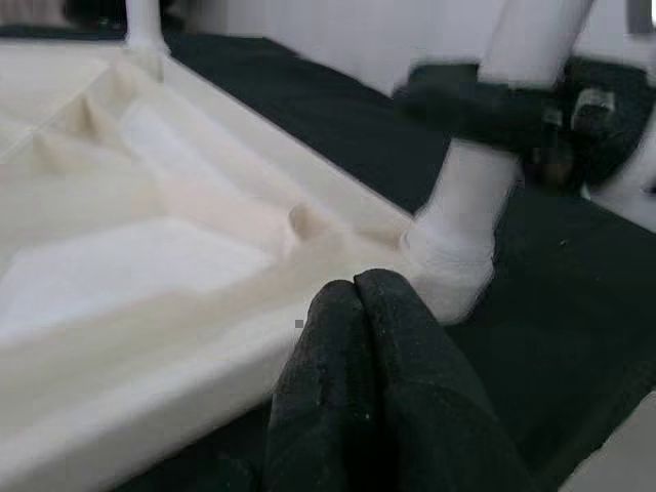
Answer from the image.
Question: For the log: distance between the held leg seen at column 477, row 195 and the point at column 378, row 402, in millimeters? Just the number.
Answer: 181

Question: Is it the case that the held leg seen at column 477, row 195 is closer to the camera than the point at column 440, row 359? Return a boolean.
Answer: false

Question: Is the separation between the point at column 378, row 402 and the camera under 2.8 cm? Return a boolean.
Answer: false

